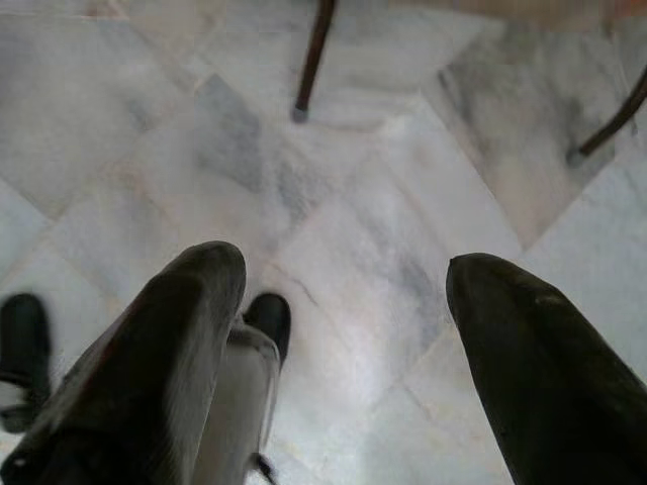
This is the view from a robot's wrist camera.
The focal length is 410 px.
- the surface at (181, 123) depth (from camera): 63 centimeters.
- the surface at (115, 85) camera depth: 63 centimeters.
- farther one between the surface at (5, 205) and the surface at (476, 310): The surface at (5, 205).
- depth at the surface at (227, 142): 63 centimeters.
